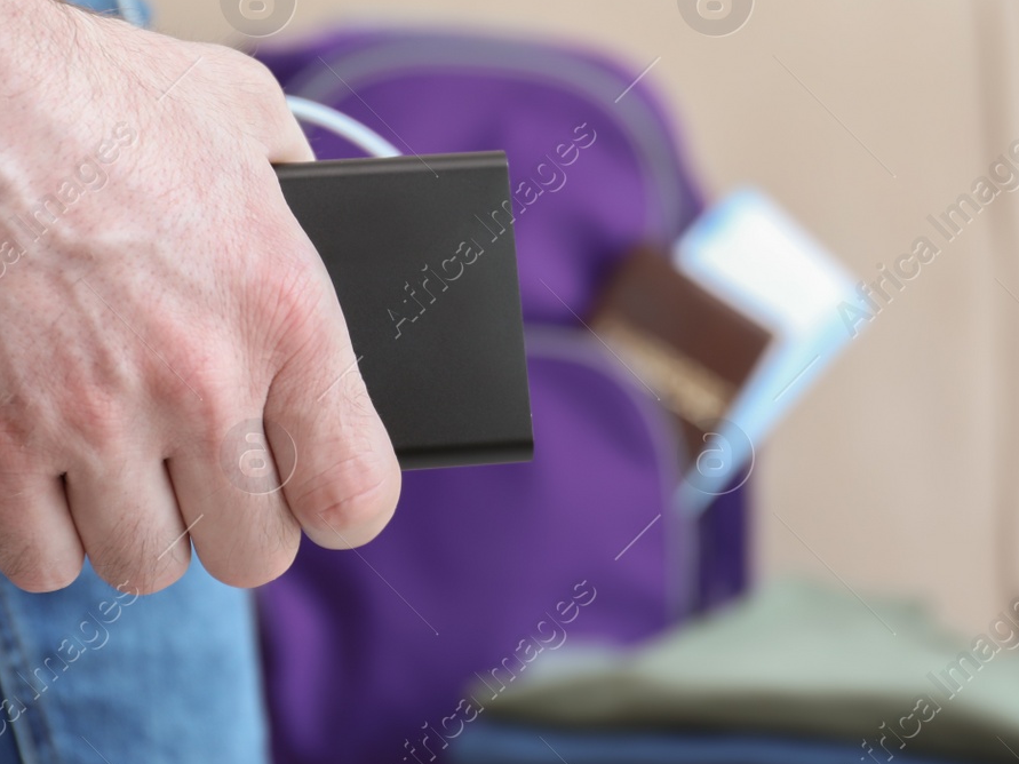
Query: Checking: how far is the purple backpack at (523, 518) from the green folded shirt at (965, 691)?
Result: 263mm
Query: Out of the green folded shirt at (965, 691) and the black power bank, which one is the farther away?
Result: The green folded shirt
Query: Depth to the purple backpack, please.
Result: 927mm
